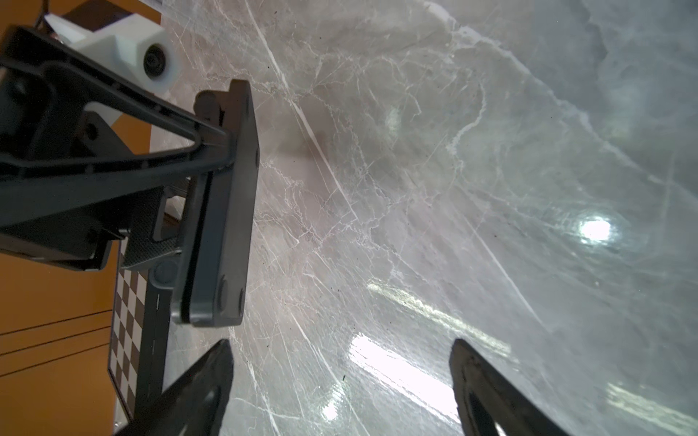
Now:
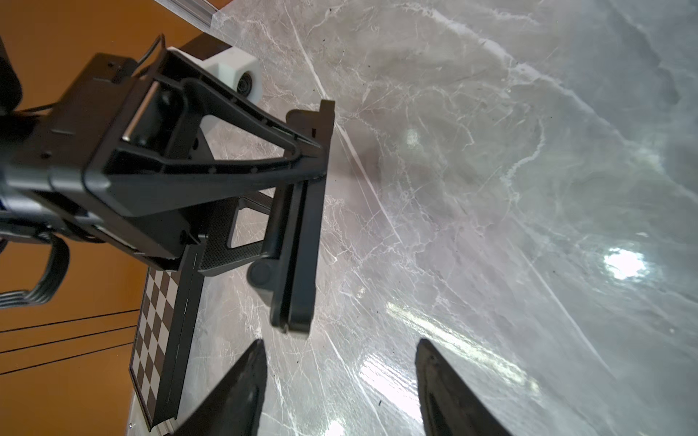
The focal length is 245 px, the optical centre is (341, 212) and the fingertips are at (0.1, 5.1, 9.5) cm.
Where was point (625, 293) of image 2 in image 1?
[557, 251]
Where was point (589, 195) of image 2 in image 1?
[526, 158]
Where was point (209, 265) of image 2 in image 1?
[133, 261]
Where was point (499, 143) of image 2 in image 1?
[444, 111]
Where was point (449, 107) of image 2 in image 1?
[397, 76]
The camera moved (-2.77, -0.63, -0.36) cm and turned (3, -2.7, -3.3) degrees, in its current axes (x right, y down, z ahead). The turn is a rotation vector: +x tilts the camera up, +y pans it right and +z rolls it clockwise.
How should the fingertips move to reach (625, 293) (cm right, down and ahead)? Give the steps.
Match in image 1: (557, 251)
Lens distortion: small
Corrected for the turn = (557, 251) rotated by (-3, 2.7, 3.3) degrees = (578, 280)
Disparity in x = 578 - 625 = -47 px
Pixels from centre = 578 - 341 = 237 px
Depth = (focal length · move right - pixels from centre · move ahead) / disparity = (245 · (-2.77) - 237 · (-0.36)) / (-47) = (-678.65 - (-85.32)) / (-47) = -593.33 / (-47) = 12.6 cm
Right of the camera ≈ 14.6 cm
Down from the camera ≈ 3.9 cm
Offset = (right, down, depth) - fingertips = (14.6, 3.9, 12.6) - (0.1, 5.1, 9.5) = (14.5, -1.2, 3.1) cm
If I closed now, would that point be between the fingertips? no
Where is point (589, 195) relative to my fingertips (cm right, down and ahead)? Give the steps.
Match in image 1: (526, 158)
Lens distortion: small
Corrected for the turn = (526, 158) rotated by (-3, 2.7, 3.3) degrees = (546, 181)
Disparity in x = 546 - 589 = -43 px
Pixels from centre = 546 - 341 = 205 px
Depth = (focal length · move right - pixels from centre · move ahead) / disparity = (245 · (-2.77) - 205 · (-0.36)) / (-43) = (-678.65 - (-73.8)) / (-43) = -604.85 / (-43) = 14.1 cm
Right of the camera = (x - centre x) · depth / focal length = (589 - 341) · 14.1 / 245 = 14.3 cm
Down from the camera = (y - centre y) · depth / focal length = (195 - 212) · 14.1 / 245 = -1.0 cm
Offset = (right, down, depth) - fingertips = (14.3, -1.0, 14.1) - (0.1, 5.1, 9.5) = (14.2, -6.1, 4.6) cm
If I closed now, would that point be between the fingertips? no
